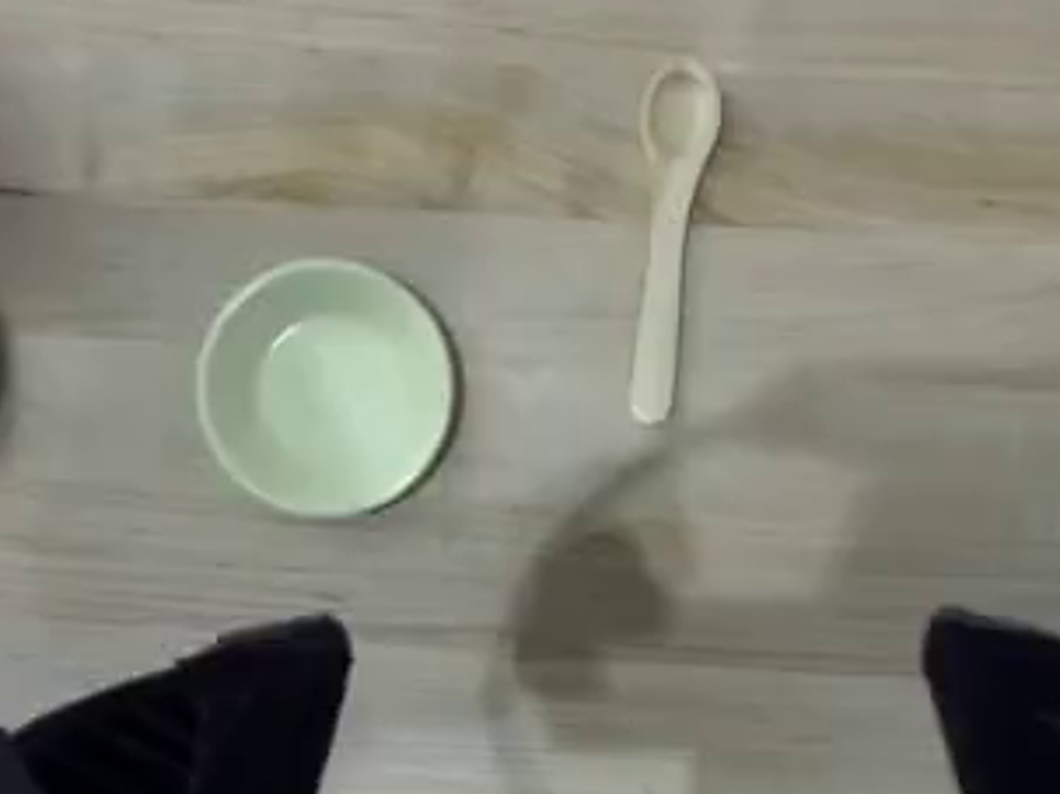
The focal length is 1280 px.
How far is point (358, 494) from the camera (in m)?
0.395
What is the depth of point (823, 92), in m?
0.390
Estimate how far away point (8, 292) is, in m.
0.406
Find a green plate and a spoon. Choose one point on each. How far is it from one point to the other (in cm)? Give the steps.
Green plate: pixel (323, 365), depth ≈ 39.8 cm
Spoon: pixel (683, 106), depth ≈ 39.0 cm
Offset in the image plane ≈ 13.6 cm
Depth offset = 39.8 - 39.0 = 0.8 cm
Straight-line distance = sqrt(offset in the image plane^2 + depth offset^2) = sqrt(13.6^2 + 0.8^2) = 13.6 cm
